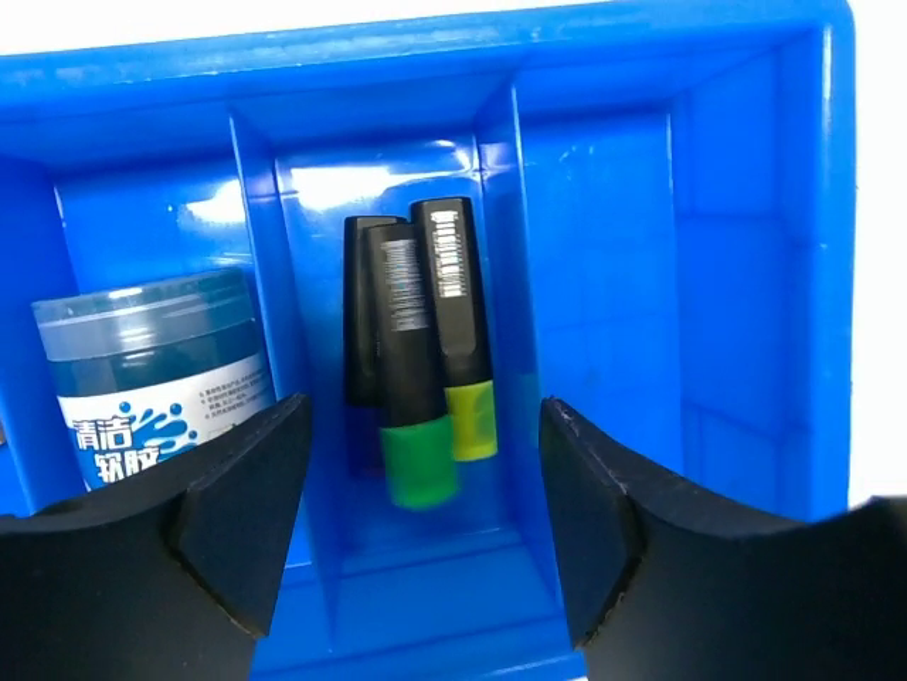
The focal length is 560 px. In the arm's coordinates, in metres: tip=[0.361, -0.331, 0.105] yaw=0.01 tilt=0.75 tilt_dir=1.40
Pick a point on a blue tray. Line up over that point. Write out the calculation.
Blue tray: at (649, 152)
Where the gripper would land: (405, 369)
Gap right in the image ~ 0.105 m
Gap up in the image ~ 0.084 m
Image right, in the arm's axes = (cos(yaw), sin(yaw)) = (cos(0.01), sin(0.01)) = (1.000, 0.010)
Image up, in the arm's axes = (-sin(yaw), cos(yaw)) = (-0.010, 1.000)
Move = gap right * image right + gap up * image up = 0.105 * (1.000, 0.010) + 0.084 * (-0.010, 1.000) = (0.104, 0.085) m
Goal = tip + move = (0.361, -0.331) + (0.104, 0.085) = (0.465, -0.246) m
Distance to move = sqrt(0.104**2 + 0.085**2) = 0.134 m
Lined up before moving (within 0.02 m)? 0.134 >= 0.02, so no
